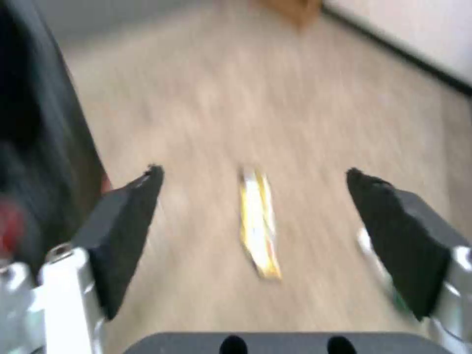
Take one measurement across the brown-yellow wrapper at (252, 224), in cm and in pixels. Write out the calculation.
Real size ≈ 8.3 cm
Opposite edges: (240, 226), (275, 222)
Size in pixels = sqrt((275 - 240)^2 + (226 - 222)^2) = 35 px
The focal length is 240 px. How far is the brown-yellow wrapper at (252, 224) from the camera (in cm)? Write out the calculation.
Distance from the camera = focal length * real size / size in pixels = 240 * 8.3 / 35 = 56.9 cm
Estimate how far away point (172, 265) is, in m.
0.462
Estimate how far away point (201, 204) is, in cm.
54.3
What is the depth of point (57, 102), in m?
0.188
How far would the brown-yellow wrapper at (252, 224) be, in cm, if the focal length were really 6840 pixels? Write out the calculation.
Distance from the camera = focal length * real size / size in pixels = 6840 * 8.3 / 35 = 1622.1 cm
